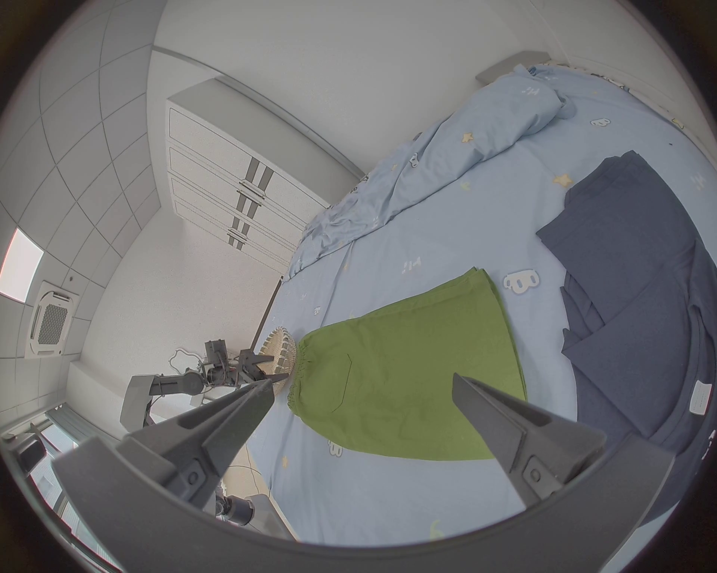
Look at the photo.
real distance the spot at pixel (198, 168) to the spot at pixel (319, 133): 105.8 centimetres
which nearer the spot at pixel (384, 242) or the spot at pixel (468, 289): the spot at pixel (468, 289)
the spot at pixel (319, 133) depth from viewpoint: 129.4 centimetres
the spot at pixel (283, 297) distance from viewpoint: 119.2 centimetres
